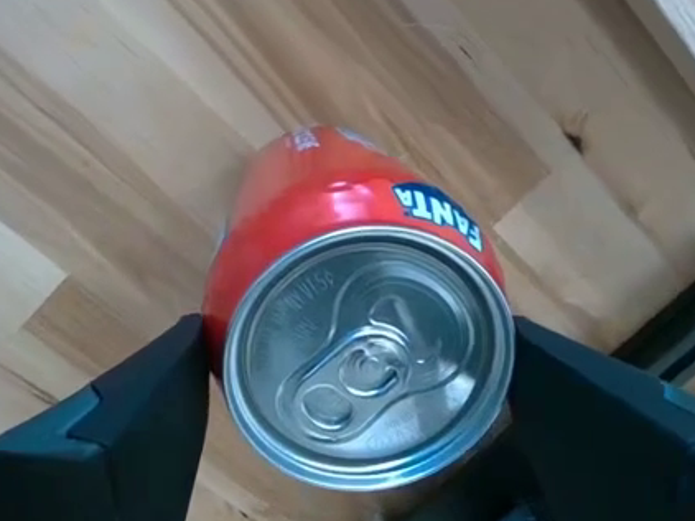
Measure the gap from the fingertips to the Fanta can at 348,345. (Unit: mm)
approximately 14 mm
